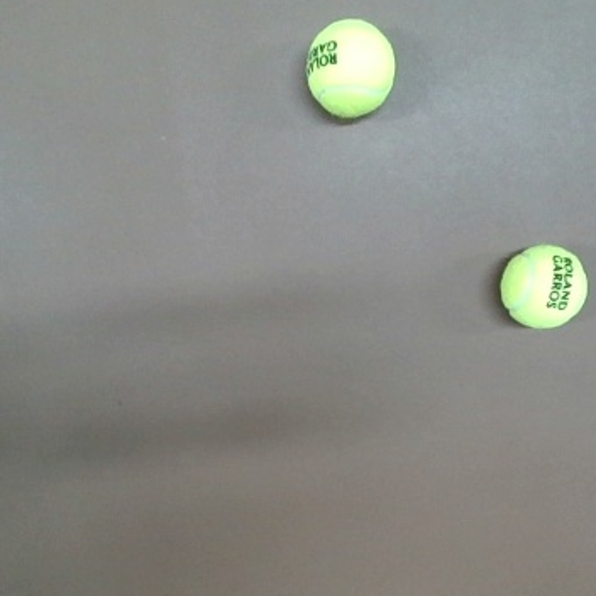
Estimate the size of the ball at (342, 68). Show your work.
True size: about 6.5 cm
Endpoints: (307, 68), (395, 68)
Size in pixels = 395 - 307 = 88 px
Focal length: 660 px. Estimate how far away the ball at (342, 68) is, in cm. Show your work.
Depth = focal length * true size / size in pixels = 660 * 6.5 / 88 = 48.8 cm
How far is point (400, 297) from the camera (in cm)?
57.9
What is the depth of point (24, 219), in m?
0.559
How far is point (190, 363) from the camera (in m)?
0.595
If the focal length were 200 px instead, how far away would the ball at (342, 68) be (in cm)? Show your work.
Depth = focal length * true size / size in pixels = 200 * 6.5 / 88 = 14.8 cm
